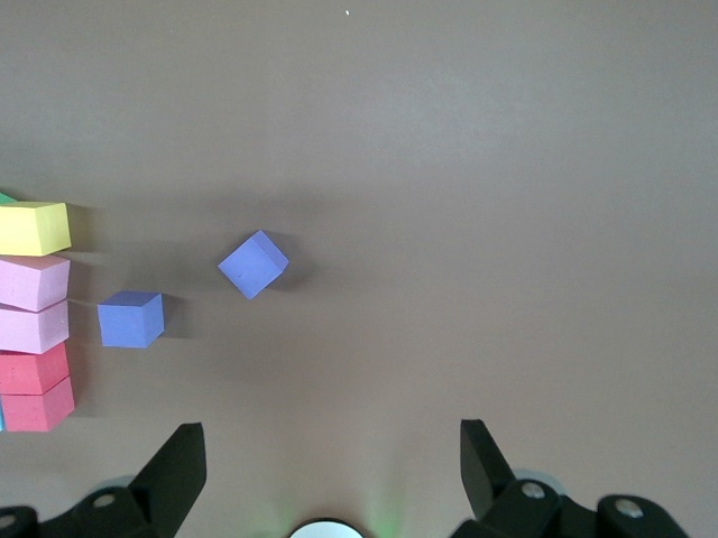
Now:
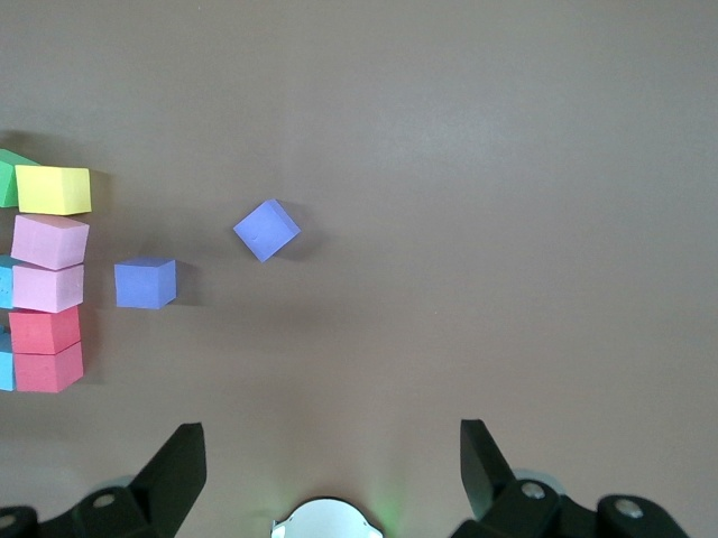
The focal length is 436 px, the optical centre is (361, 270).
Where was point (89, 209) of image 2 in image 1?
[68, 244]
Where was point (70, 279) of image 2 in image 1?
[53, 318]
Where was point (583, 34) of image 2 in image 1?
[583, 50]
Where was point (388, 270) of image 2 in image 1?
[381, 299]
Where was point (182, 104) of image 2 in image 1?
[159, 134]
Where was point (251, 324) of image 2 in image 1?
[243, 355]
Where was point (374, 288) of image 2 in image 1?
[366, 317]
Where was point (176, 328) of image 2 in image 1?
[166, 361]
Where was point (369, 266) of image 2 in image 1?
[361, 295]
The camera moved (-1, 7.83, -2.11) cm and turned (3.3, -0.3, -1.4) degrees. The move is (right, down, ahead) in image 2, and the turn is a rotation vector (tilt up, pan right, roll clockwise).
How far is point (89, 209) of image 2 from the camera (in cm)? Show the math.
Match in image 1: (68, 244)
Lens distortion: small
Corrected for the turn = (68, 244) rotated by (-3.3, 0.3, 1.4) degrees = (72, 262)
Shift in y = 262 - 209 = 53 px
Pixels from centre = 262 - 270 = -8 px
Depth = (focal length * move down - pixels from centre * move ahead) / shift = (436 * 7.83 - (-8) * (-2.11)) / 53 = (3413.88 - 16.88) / 53 = 3397 / 53 = 64.1 cm
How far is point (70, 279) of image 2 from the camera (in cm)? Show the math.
Match in image 1: (53, 318)
Lens distortion: small
Corrected for the turn = (53, 318) rotated by (-3.3, 0.3, 1.4) degrees = (53, 336)
Shift in y = 336 - 279 = 57 px
Pixels from centre = 336 - 270 = 66 px
Depth = (focal length * move down - pixels from centre * move ahead) / shift = (436 * 7.83 - 66 * (-2.11)) / 57 = (3413.88 - (-139.26)) / 57 = 3553.14 / 57 = 62.3 cm
